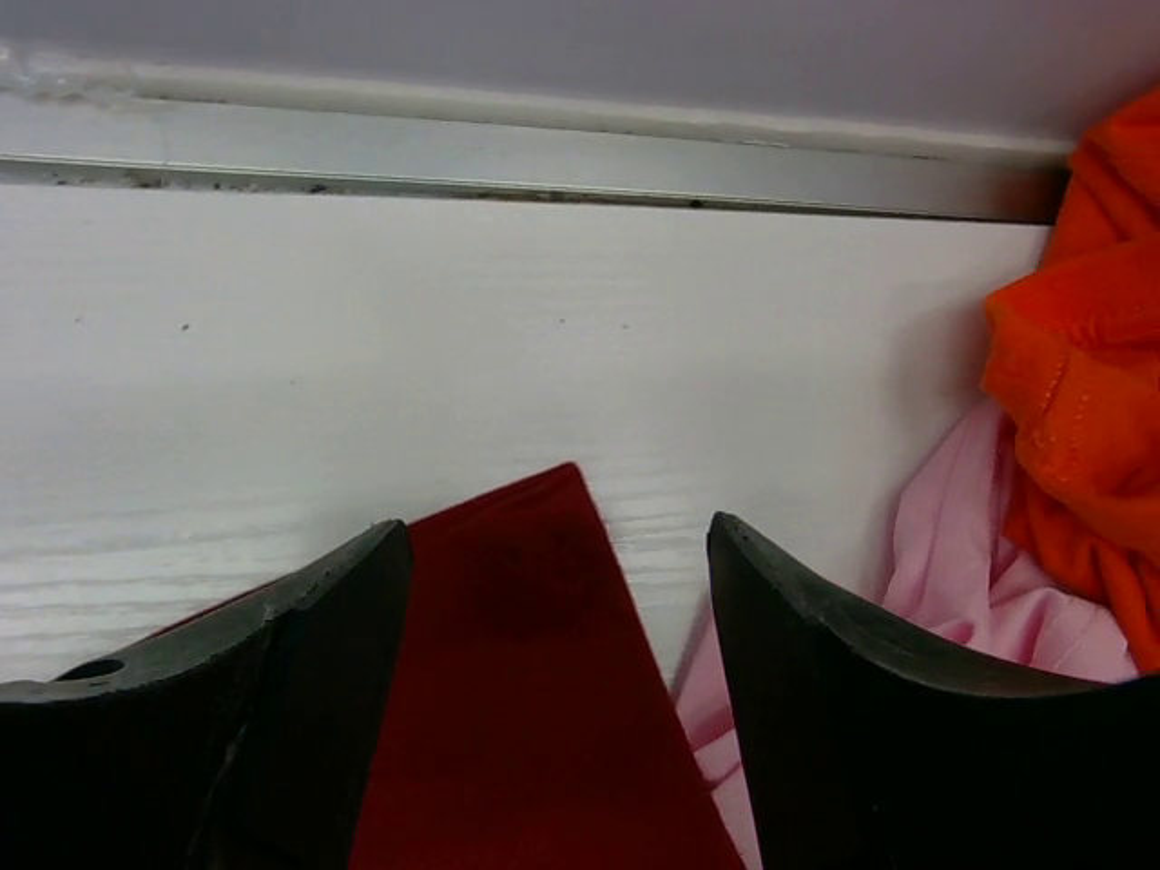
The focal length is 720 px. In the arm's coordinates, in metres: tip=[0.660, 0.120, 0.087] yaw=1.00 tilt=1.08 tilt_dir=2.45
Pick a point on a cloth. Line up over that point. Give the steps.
Cloth: at (533, 751)
Where the gripper would land: (528, 543)
Error right in the picture ≈ 0.002 m
Error up in the picture ≈ -0.052 m
Picture right, in the arm's axes = (cos(yaw), sin(yaw)) = (cos(1.00), sin(1.00)) = (0.540, 0.841)
Picture up, in the arm's axes = (-sin(yaw), cos(yaw)) = (-0.841, 0.540)
Move = error right × picture right + error up × picture up = 0.002 × (0.540, 0.841) + (-0.052) × (-0.841, 0.540) = (0.045, -0.026) m
Goal = tip + move = (0.660, 0.120) + (0.045, -0.026) = (0.705, 0.094) m
Distance to move = √(0.045² + (-0.026)²) = 0.052 m
Lined up before the move (within 0.02 m)? 0.052 ≥ 0.02, so no
